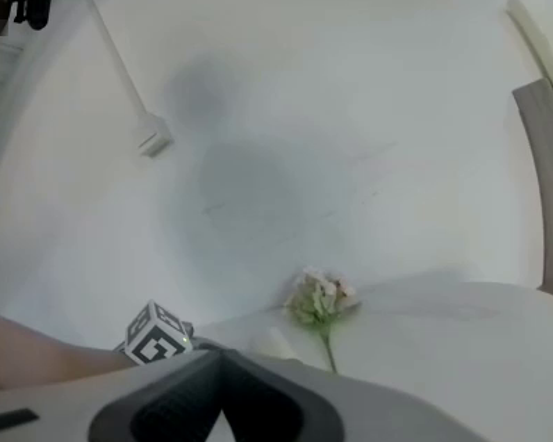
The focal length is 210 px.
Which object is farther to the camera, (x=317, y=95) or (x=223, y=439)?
(x=317, y=95)

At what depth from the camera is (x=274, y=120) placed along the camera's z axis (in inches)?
19.75

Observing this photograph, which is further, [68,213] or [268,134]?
[68,213]

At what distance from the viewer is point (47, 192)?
22.43 inches

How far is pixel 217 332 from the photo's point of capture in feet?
1.647

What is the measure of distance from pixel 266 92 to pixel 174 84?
0.263 meters

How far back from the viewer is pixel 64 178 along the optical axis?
55.5cm

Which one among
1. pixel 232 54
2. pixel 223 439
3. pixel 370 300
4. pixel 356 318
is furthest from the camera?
pixel 232 54

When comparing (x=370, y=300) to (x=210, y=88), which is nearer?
(x=370, y=300)

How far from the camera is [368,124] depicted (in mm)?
490

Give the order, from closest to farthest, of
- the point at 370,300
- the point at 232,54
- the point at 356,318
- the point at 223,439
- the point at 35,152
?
the point at 223,439, the point at 356,318, the point at 370,300, the point at 232,54, the point at 35,152

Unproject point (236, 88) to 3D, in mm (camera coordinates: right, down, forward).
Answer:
(-85, -343, 495)

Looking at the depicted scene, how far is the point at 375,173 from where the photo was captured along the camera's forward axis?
502 millimetres

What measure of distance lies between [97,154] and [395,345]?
92.6cm

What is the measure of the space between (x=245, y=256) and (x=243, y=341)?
21.5 centimetres

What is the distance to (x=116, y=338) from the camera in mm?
630

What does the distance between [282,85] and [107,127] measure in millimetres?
559

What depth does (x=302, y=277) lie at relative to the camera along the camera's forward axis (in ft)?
1.604

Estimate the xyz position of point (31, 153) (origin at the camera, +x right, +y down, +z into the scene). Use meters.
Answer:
(-1.118, -0.379, 0.554)

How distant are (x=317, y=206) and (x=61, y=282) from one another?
1.138 m

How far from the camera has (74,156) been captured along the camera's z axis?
1.774 feet

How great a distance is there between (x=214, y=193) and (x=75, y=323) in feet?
3.285

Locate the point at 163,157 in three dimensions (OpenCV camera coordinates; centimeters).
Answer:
(-30.9, -18.8, 52.6)
